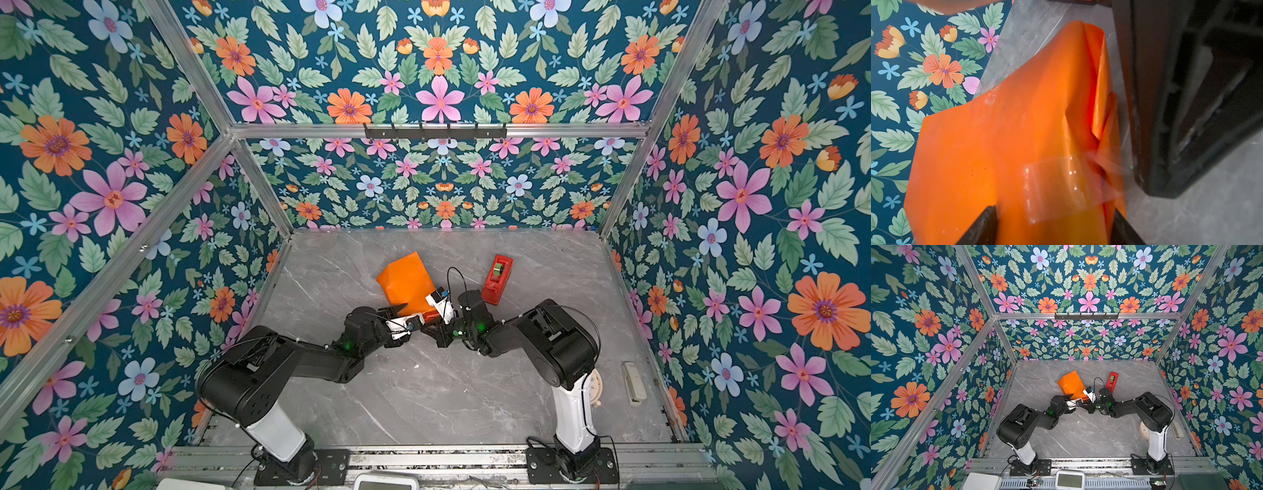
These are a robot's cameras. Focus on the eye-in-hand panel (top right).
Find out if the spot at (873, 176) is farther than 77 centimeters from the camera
No.
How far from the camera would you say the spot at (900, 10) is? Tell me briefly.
Estimated at 32.4 centimeters.
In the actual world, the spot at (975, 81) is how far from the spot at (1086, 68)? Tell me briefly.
Just about 43.0 centimeters.
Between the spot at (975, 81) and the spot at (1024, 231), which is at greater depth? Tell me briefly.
The spot at (975, 81) is further away.
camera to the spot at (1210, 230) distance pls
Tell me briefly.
Somewhere near 10.3 centimeters.
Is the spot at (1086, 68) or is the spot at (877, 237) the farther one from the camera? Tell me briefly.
The spot at (877, 237) is deeper.
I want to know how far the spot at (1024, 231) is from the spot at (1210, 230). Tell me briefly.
approx 9.8 centimeters
